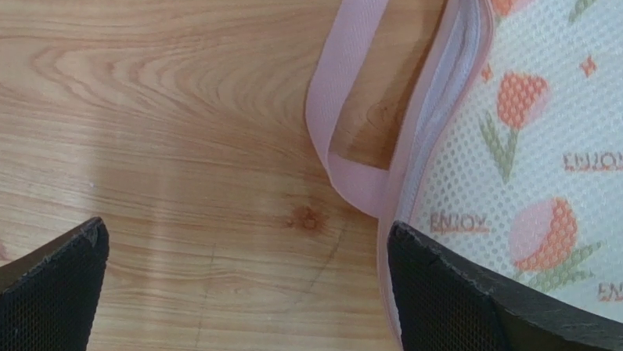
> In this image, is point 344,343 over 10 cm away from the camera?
Yes.
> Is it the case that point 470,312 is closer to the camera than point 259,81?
Yes.
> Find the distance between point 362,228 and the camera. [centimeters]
23.7
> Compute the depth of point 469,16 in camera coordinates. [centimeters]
22.1
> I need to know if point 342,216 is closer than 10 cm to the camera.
No.
